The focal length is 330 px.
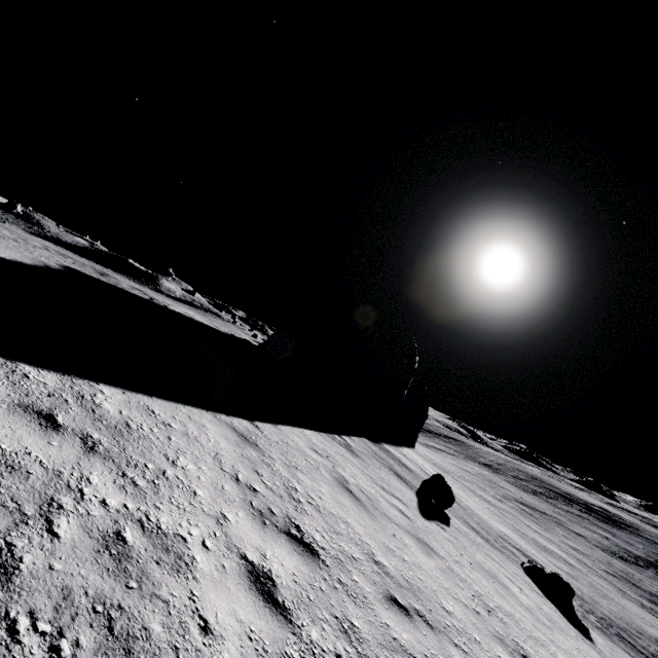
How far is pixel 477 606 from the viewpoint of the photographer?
17.7 ft

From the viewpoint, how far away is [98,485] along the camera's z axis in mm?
2531

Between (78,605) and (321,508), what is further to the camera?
(321,508)

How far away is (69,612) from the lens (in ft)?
5.43

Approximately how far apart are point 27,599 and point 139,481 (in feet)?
4.29

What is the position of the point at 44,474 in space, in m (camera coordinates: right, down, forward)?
(-1.99, 1.02, 2.30)

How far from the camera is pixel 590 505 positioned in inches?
2099

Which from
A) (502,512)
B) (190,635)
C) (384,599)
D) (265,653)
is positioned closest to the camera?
(190,635)

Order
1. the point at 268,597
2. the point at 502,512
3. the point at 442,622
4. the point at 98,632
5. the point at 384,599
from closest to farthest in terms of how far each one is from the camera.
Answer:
the point at 98,632, the point at 268,597, the point at 384,599, the point at 442,622, the point at 502,512

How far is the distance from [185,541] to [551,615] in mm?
10410

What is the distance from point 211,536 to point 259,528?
2.34 feet

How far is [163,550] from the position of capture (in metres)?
2.39

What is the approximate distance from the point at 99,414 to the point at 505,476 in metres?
63.1

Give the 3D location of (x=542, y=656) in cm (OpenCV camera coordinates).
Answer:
(336, 516, 518)

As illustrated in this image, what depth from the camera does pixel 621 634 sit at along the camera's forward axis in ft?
42.8

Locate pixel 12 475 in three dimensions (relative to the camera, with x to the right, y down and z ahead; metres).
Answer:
(-2.05, 0.95, 2.14)

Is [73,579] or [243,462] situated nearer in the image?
[73,579]

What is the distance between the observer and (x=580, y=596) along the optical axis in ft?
49.2

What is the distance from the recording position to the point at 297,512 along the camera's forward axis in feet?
14.3

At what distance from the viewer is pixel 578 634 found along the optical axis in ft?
27.5

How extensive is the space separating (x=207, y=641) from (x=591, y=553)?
39.8 metres

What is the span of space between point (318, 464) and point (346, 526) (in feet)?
6.80
